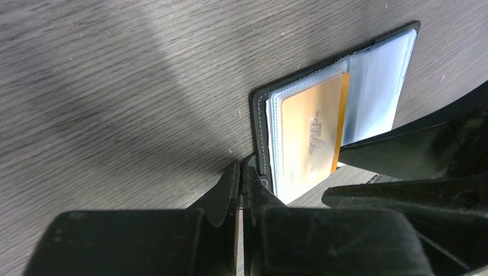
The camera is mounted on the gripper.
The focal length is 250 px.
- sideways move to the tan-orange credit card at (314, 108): right 4.6 cm
